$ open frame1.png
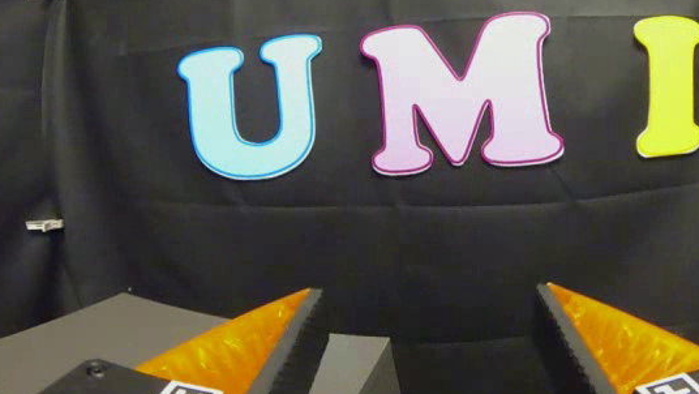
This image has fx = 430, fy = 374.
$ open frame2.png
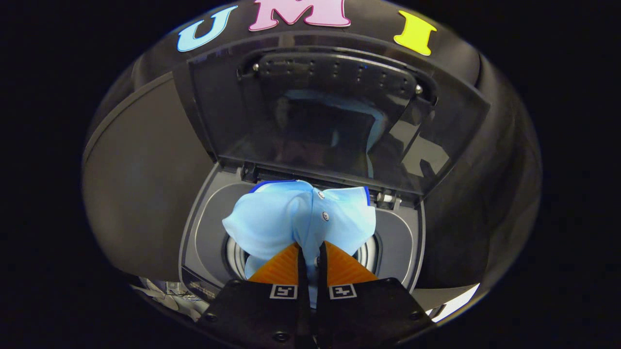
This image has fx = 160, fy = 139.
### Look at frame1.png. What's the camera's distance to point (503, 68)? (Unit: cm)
56.8 cm

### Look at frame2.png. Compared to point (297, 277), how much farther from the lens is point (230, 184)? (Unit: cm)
8.7 cm

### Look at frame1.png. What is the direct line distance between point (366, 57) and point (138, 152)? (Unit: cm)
51.5 cm

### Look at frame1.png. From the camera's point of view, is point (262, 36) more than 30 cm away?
yes

